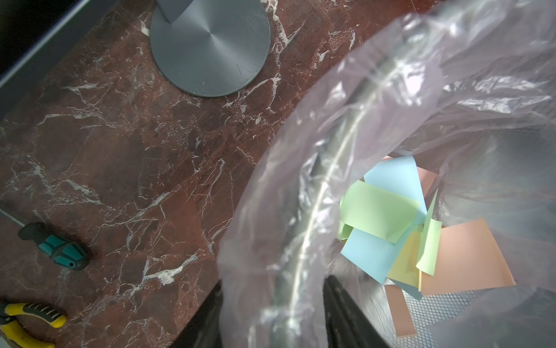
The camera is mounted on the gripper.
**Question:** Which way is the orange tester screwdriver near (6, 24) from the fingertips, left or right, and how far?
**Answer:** Orange tester screwdriver not visible.

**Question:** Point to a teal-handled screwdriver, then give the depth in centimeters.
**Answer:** (57, 250), 27.7 centimeters

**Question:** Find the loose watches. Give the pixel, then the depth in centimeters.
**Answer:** No loose watches in this image.

